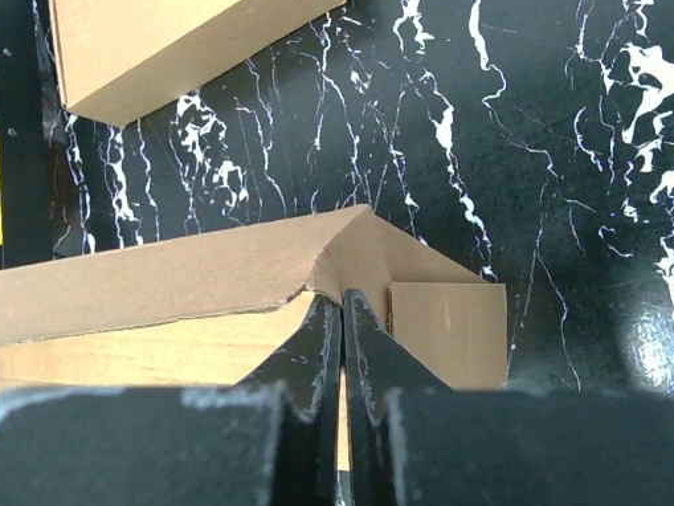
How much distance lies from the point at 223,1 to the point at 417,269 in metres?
0.270

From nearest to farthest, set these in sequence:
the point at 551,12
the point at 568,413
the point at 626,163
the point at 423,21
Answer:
1. the point at 568,413
2. the point at 626,163
3. the point at 551,12
4. the point at 423,21

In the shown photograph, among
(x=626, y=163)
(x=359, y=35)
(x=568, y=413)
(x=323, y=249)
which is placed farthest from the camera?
(x=359, y=35)

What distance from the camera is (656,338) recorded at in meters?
0.282

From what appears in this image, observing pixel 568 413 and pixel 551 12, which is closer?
pixel 568 413

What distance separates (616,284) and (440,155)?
134 millimetres

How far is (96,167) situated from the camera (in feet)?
1.712

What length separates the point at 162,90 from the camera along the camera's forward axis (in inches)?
17.79

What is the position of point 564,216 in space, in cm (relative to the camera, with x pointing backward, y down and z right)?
(-30.7, -2.2, 13.7)

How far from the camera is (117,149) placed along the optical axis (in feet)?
1.664

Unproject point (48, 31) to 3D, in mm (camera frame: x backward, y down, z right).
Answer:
(-575, -249, -324)

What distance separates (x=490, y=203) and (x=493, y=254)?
33 mm

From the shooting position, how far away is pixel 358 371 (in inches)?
3.48

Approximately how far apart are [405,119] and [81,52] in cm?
29.3

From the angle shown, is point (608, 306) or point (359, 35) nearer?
point (608, 306)

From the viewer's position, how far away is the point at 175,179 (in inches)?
18.36

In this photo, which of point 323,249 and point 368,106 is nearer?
point 323,249

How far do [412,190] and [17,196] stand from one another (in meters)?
0.383

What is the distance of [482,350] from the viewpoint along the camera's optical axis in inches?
10.75

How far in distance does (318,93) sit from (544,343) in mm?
242

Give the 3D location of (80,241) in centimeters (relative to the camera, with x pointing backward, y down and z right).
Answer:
(-52.9, -1.2, -26.0)

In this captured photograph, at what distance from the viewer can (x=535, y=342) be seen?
31.3 cm

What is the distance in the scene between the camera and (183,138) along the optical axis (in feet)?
1.523
